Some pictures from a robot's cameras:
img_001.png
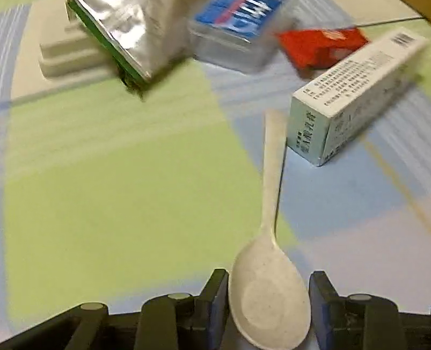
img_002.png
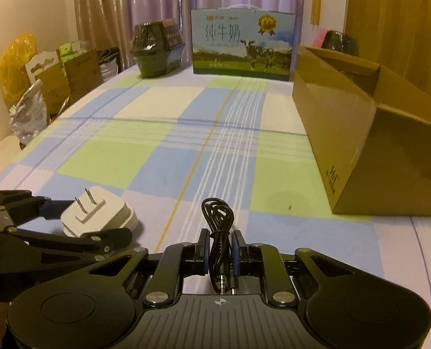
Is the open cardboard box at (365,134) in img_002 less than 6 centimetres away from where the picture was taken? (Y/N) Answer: N
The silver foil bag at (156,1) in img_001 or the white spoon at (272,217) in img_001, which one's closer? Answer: Pretty sure it's the white spoon.
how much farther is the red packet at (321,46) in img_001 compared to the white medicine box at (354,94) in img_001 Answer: 6 centimetres.
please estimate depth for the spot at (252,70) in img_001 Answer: Somewhere near 28 centimetres.
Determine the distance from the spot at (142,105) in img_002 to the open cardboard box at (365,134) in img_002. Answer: My estimate is 42 centimetres.
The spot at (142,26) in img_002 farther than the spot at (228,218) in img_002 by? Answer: Something like 32 centimetres.
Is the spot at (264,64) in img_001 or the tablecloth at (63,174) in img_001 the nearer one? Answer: The closer one is the tablecloth at (63,174) in img_001.
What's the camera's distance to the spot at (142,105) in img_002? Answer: The depth is 43 centimetres.
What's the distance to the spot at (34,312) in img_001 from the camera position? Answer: 17 centimetres, roughly.
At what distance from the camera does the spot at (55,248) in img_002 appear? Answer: The camera is 10 centimetres from the spot at (55,248) in img_002.
